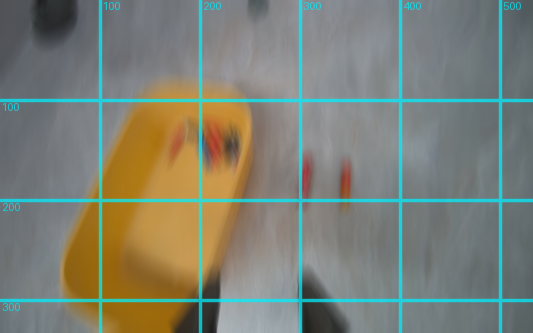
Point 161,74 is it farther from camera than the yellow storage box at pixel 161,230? yes
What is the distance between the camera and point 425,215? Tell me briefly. The depth is 0.20 meters.
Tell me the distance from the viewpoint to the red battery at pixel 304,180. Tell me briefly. The depth is 0.23 meters.
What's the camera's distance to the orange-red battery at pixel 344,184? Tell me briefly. Looks like 0.22 meters.
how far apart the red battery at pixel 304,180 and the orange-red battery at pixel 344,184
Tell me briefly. ~0.05 meters
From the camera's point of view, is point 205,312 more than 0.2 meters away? no
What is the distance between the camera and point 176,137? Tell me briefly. Estimated at 0.29 meters.
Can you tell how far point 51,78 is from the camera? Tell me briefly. Estimated at 0.42 meters.
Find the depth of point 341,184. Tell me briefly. About 0.23 meters from the camera.
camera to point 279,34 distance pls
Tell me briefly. About 0.32 meters from the camera.
